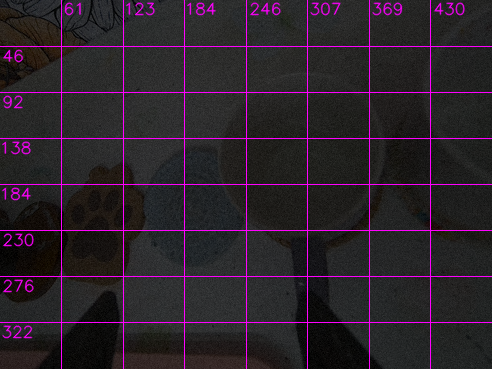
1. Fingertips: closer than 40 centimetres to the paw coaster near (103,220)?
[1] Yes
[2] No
[1] Yes
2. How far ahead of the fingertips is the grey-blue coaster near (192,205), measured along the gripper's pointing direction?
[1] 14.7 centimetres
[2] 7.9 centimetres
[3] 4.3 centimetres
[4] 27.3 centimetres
[1] 14.7 centimetres
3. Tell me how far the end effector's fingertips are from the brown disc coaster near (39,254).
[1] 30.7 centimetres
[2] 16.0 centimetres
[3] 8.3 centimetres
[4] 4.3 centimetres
[1] 30.7 centimetres
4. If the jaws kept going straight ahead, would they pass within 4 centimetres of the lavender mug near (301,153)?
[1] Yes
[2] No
[2] No
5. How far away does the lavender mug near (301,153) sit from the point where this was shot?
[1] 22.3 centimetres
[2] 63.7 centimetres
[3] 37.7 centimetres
[1] 22.3 centimetres
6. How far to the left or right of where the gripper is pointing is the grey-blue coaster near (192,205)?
Left by 1.6 centimetres
